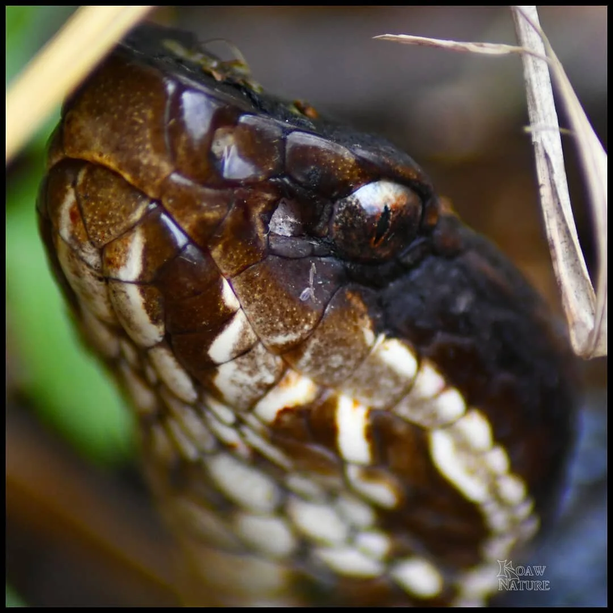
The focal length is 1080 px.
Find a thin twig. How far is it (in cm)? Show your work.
Location: (557, 188)
Edges: (534, 6), (596, 354)
Size in pixels = √((596 - 534)² + (354 - 6)²) = 353 px
Actual size ≈ 1.6 cm
Depth = focal length · actual size / size in pixels = 1080 · 1.6 / 353 = 4.9 cm
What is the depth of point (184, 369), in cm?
5.0
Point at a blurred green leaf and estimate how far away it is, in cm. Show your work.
Location: (55, 343)
Edges: (11, 185), (99, 460)
Size in pixels = √((99 - 11)² + (460 - 185)²) = 289 px
Actual size ≈ 2.0 cm
Depth = focal length · actual size / size in pixels = 1080 · 2.0 / 289 = 7.5 cm
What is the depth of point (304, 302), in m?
0.049
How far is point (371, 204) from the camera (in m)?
0.049
